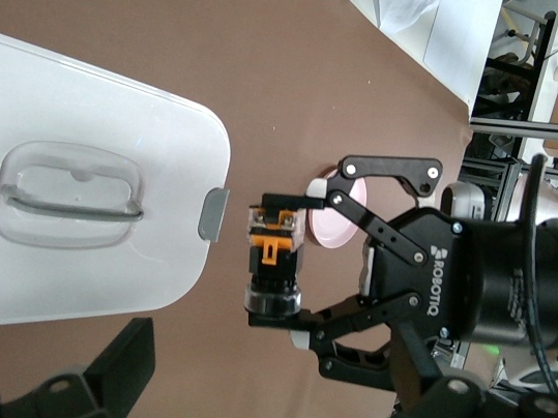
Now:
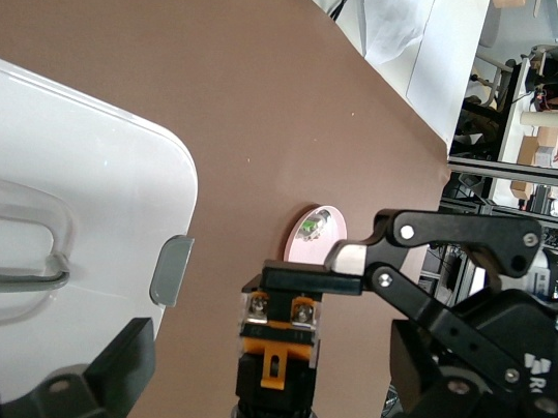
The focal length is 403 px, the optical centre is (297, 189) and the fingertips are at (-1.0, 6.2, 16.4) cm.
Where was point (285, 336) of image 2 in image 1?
[275, 233]
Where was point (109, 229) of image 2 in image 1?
[166, 182]
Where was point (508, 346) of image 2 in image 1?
[419, 240]
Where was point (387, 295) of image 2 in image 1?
[340, 209]
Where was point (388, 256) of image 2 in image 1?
[341, 185]
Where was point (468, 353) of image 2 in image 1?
[390, 243]
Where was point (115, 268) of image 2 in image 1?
[173, 211]
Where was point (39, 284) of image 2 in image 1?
[124, 217]
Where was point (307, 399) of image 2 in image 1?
[292, 273]
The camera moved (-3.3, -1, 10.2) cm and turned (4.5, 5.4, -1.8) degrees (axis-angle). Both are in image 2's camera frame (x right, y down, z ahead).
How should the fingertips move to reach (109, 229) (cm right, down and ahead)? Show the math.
In image 1: (166, 182)
Lens distortion: small
With the camera's turn undone = (166, 182) rotated by (-4.5, -5.4, 1.8) degrees = (122, 209)
Disparity in y = 209 − 229 = -20 px
Pixels from centre = 209 − 189 = 20 px
Depth = (focal length × move down − pixels from centre × move ahead) ÷ disparity = (403 × (-1) − 20 × 10.2) ÷ (-20) = (-403 − 204) ÷ (-20) = -607 ÷ (-20) = 30.4 cm
Right of the camera = (x − centre x) × depth ÷ focal length = (109 − 297) × 30.4 ÷ 403 = -14.2 cm
Down from the camera = (y − centre y) × depth ÷ focal length = (229 − 189) × 30.4 ÷ 403 = 3.0 cm
Offset = (right, down, depth) − fingertips = (-14.2, 3.0, 30.4) − (-1.0, 6.2, 16.4) = (-13.2, -3.2, 14.0) cm
Between the fingers? no
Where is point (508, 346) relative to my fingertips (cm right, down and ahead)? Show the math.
In image 1: (419, 240)
Lens distortion: small
With the camera's turn undone = (419, 240) rotated by (-4.5, -5.4, 1.8) degrees = (378, 274)
Disparity in x = 378 − 508 = -130 px
Pixels from centre = 378 − 297 = 81 px
Depth = (focal length × move right − pixels from centre × move ahead) ÷ disparity = (403 × (-3.3) − 81 × 10.2) ÷ (-130) = (-1329.9 − 826.2) ÷ (-130) = -2156.1 ÷ (-130) = 16.6 cm
Right of the camera = (x − centre x) × depth ÷ focal length = (508 − 297) × 16.6 ÷ 403 = 8.7 cm
Down from the camera = (y − centre y) × depth ÷ focal length = (346 − 189) × 16.6 ÷ 403 = 6.5 cm
Offset = (right, down, depth) − fingertips = (8.7, 6.5, 16.6) − (-1.0, 6.2, 16.4) = (9.7, 0.3, 0.2) cm
Between the fingers? no
